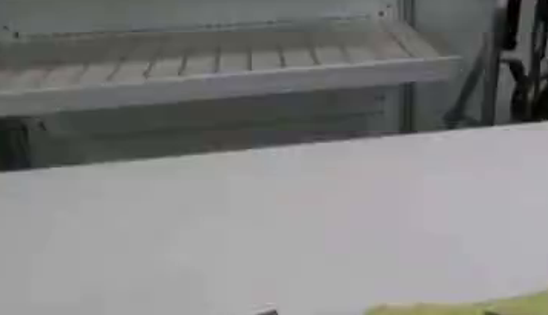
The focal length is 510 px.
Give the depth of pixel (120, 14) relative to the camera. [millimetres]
1172 mm
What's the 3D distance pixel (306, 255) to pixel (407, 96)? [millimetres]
986 mm
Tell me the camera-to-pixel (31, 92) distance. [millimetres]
859 mm
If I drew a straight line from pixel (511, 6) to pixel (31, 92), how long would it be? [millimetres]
934 mm
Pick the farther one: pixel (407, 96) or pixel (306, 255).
Pixel (407, 96)
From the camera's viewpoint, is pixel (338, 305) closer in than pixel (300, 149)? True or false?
True
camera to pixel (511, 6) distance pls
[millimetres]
1056 mm
